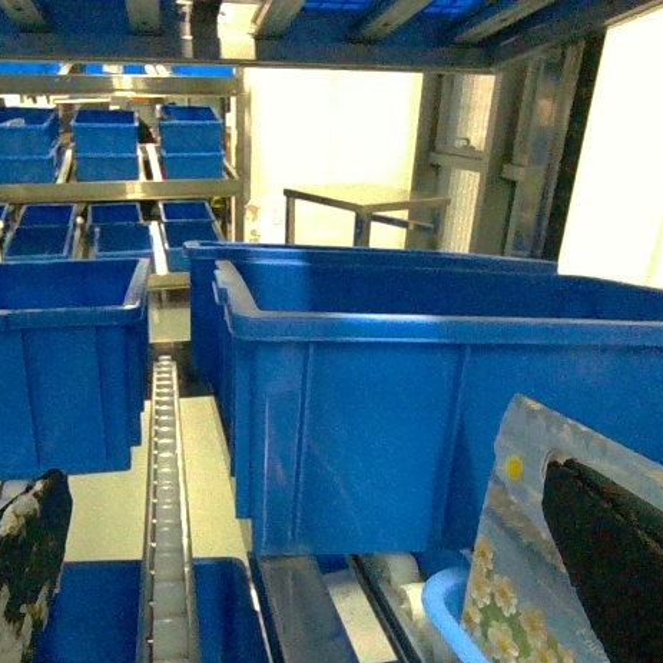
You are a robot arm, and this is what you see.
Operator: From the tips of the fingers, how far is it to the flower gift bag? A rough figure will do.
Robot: 243 mm
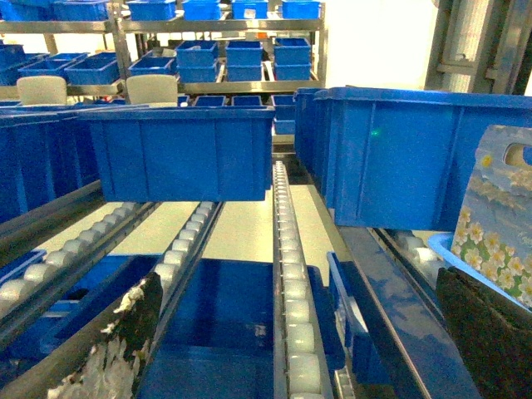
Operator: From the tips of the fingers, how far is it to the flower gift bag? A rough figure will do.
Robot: 278 mm
